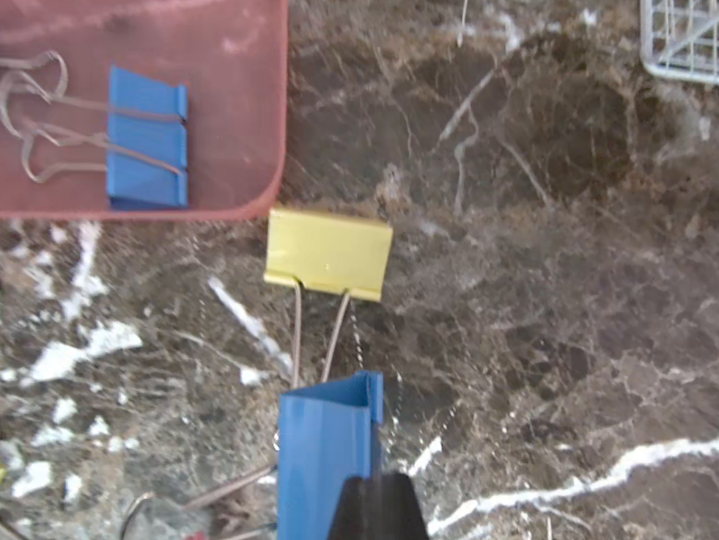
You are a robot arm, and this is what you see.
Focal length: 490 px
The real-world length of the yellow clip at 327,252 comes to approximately 4.9 cm.
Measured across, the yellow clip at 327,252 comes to 3.3 cm.
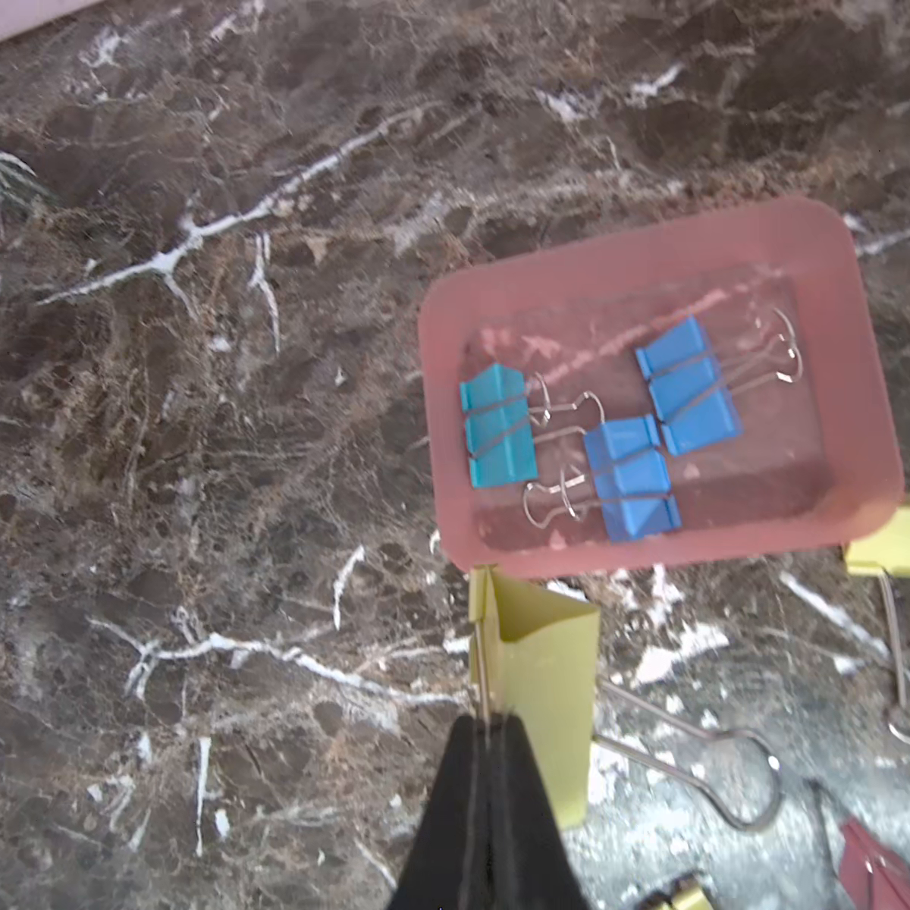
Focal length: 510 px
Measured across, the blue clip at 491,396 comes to 3.2 cm.
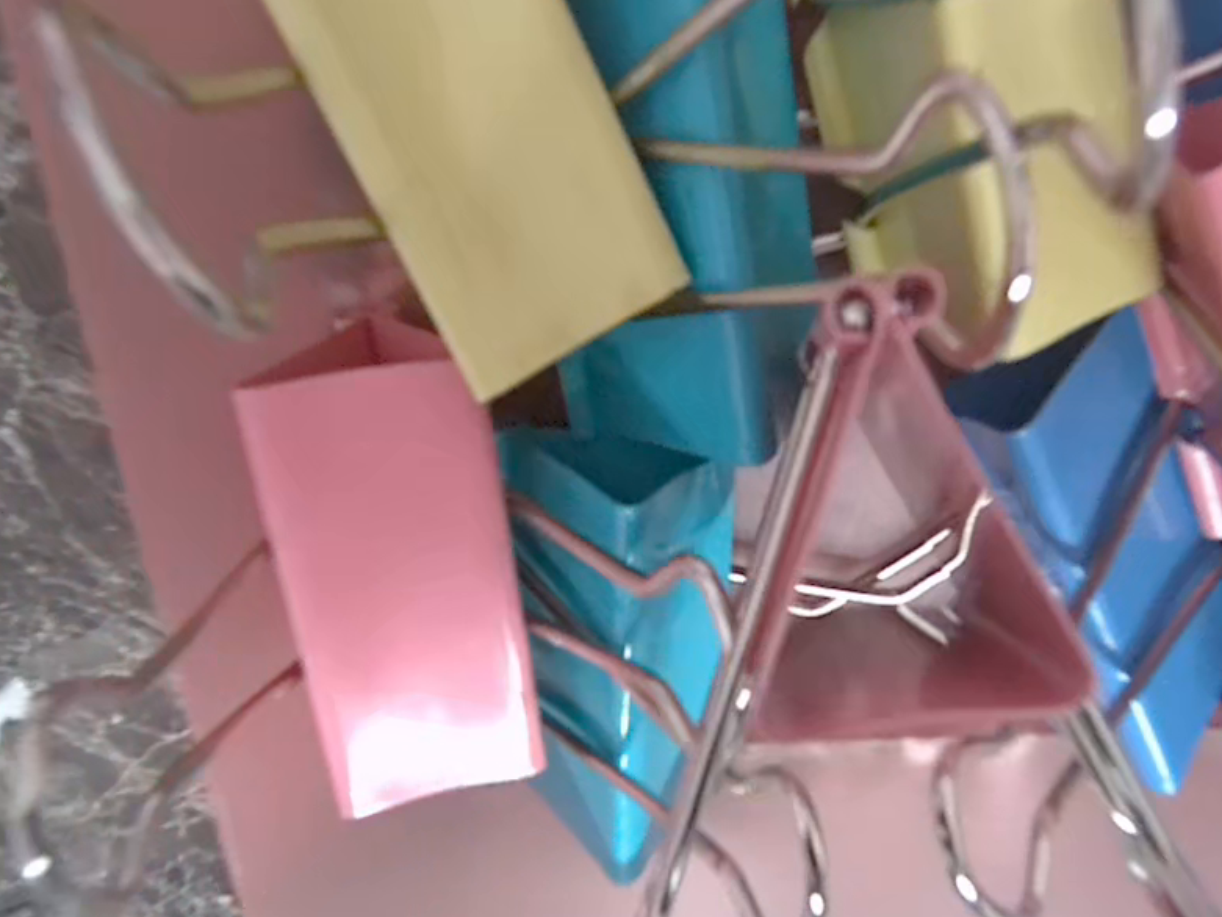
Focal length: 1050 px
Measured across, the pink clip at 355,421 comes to 2.6 cm.
